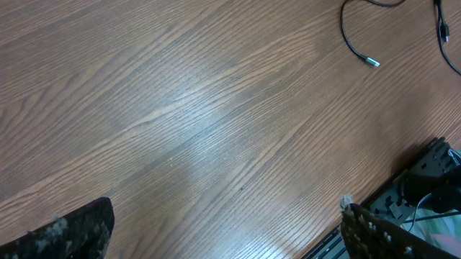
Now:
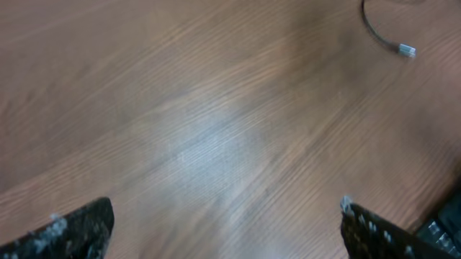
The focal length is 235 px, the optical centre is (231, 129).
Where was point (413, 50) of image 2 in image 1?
[378, 64]
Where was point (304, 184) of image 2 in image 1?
[272, 183]
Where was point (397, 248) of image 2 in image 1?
on the gripper
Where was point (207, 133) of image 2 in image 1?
[192, 140]
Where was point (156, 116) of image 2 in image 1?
[147, 124]
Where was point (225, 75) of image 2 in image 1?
[209, 84]
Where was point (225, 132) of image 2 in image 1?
[208, 138]
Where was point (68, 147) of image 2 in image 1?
[68, 154]
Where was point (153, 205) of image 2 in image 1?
[147, 202]
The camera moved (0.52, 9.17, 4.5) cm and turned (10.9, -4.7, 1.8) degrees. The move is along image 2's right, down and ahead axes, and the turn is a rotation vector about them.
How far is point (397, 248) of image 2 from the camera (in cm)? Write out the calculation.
Same point in image 1: it moves with the camera, so can't triangulate
Depth ≈ 6.6 cm
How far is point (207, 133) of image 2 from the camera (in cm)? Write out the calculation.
Same point in image 1: (192, 140)
Lens distortion: small
With the camera's turn undone = (192, 140) rotated by (-10.9, 4.7, -1.8) degrees = (212, 186)
Shift in y = 186 - 133 = 53 px
Pixels from centre = 186 - 129 = 57 px
Depth = (focal length * move down - pixels from centre * move ahead) / shift = (235 * 9.17 - 57 * 4.5) / 53 = (2154.95 - 256.5) / 53 = 1898.45 / 53 = 35.8 cm
